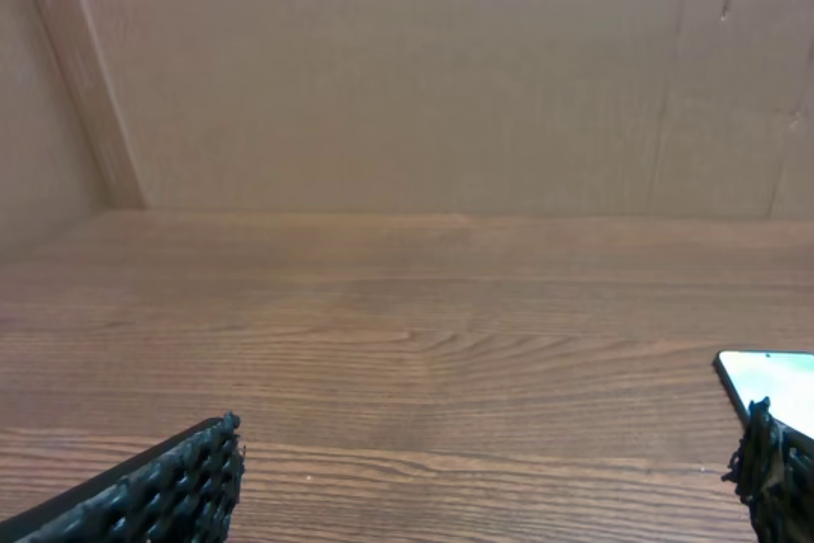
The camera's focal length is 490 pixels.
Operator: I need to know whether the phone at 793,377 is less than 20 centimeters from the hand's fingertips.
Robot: Nope
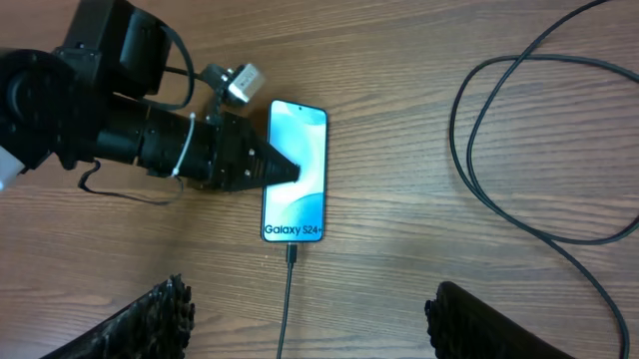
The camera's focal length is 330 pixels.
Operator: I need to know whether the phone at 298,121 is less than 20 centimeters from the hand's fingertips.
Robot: Nope
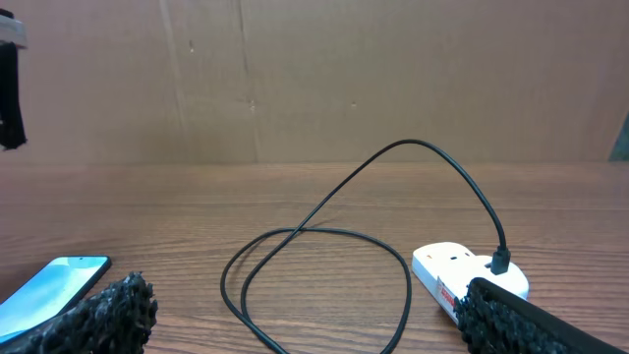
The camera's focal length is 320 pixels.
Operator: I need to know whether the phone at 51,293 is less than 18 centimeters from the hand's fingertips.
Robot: Nope
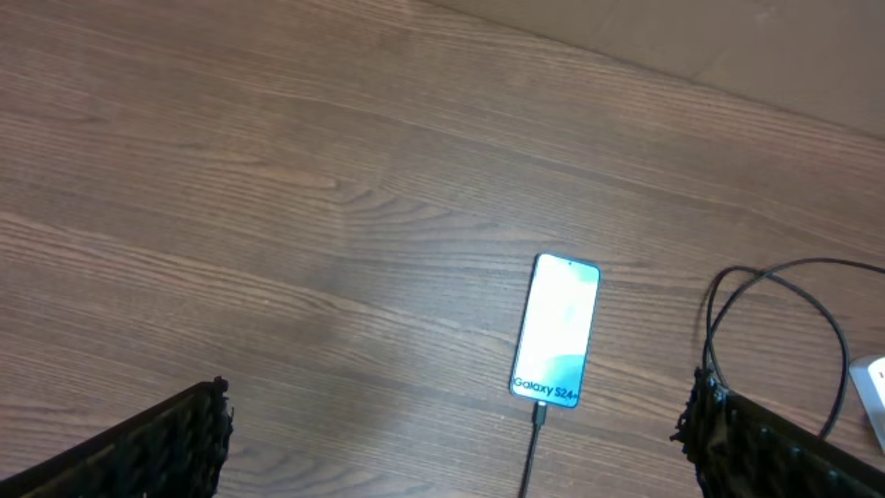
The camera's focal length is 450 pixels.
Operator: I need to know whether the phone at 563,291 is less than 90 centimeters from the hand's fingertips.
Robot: Yep
